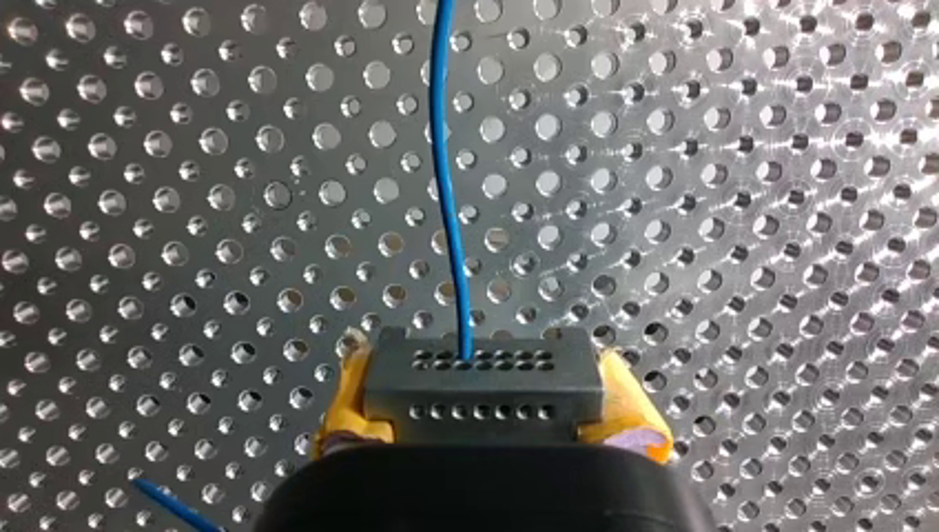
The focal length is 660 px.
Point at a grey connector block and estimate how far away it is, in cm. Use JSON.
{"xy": [517, 395], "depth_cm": 11.2}
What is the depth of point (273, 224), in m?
0.247
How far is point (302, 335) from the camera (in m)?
0.258
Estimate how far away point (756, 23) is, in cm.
23.3
